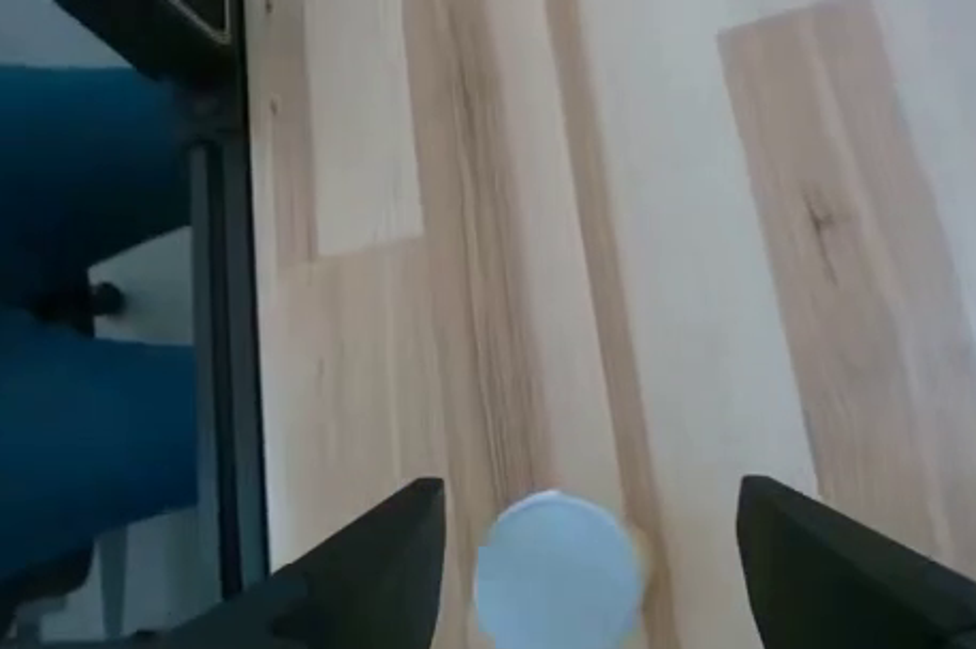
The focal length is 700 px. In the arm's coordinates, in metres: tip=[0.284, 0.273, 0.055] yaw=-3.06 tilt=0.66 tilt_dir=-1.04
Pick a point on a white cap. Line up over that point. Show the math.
White cap: at (562, 566)
Going straight down, the gripper lands at: (583, 505)
Error right in the image ≈ -0.004 m
Error up in the image ≈ -0.010 m
Image right, in the arm's axes = (cos(yaw), sin(yaw)) = (cos(-3.06), sin(-3.06)) = (-0.997, -0.082)
Image up, in the arm's axes = (-sin(yaw), cos(yaw)) = (0.082, -0.997)
Move = error right × image right + error up × image up = -0.004 × (-0.997, -0.082) + (-0.010) × (0.082, -0.997) = (0.003, 0.010) m
Goal = tip + move = (0.284, 0.273) + (0.003, 0.010) = (0.287, 0.283) m
Length of the move = √(0.003² + 0.010²) = 0.010 m
Lined up to begin with (within 0.02 m)? 0.010 < 0.02, so yes
